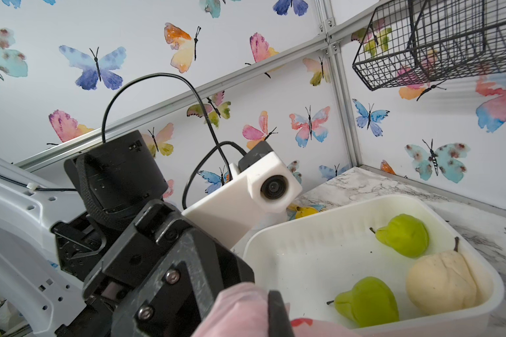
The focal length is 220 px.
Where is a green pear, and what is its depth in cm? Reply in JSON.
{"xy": [403, 234], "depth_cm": 37.9}
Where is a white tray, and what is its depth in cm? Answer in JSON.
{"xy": [309, 257], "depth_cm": 47.7}
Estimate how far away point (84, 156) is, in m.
0.16
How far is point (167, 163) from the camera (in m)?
0.65
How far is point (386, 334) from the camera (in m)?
0.26
